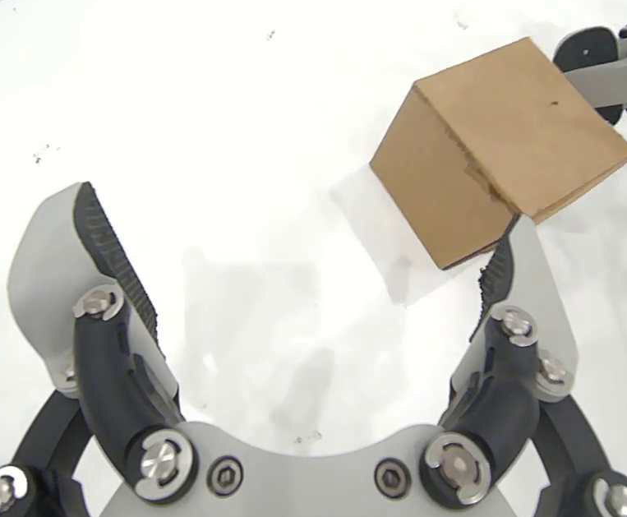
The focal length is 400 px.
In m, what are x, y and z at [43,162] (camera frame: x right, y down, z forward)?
(-0.157, -0.055, 0.217)

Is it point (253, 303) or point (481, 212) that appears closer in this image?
point (481, 212)

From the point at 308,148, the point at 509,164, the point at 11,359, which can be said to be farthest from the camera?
the point at 308,148

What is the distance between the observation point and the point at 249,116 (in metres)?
0.247

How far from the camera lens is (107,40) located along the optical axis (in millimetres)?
247

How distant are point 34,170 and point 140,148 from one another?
6.0 centimetres

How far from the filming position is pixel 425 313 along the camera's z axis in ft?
0.749

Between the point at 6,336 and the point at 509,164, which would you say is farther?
the point at 6,336

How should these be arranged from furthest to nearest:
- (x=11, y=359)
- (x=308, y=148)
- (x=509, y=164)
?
(x=308, y=148) → (x=11, y=359) → (x=509, y=164)

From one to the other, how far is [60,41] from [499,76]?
27.7 cm

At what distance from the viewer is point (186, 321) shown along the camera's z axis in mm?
208

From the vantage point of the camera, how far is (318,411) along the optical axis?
0.676ft

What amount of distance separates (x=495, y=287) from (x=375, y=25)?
264 mm

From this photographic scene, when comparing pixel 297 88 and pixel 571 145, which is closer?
pixel 571 145

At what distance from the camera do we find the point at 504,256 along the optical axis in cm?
10.5

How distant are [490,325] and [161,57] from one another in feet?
0.862

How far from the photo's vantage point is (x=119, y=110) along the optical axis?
0.767ft

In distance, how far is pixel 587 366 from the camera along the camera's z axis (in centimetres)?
23.4

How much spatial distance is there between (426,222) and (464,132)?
6.6 centimetres

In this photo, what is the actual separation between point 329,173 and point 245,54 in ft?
0.356

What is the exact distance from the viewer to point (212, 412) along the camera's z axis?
198mm

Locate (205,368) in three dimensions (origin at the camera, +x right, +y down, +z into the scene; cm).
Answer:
(-5.4, 5.4, 20.3)

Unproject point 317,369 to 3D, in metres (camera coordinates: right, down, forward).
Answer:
(0.002, 0.056, 0.211)
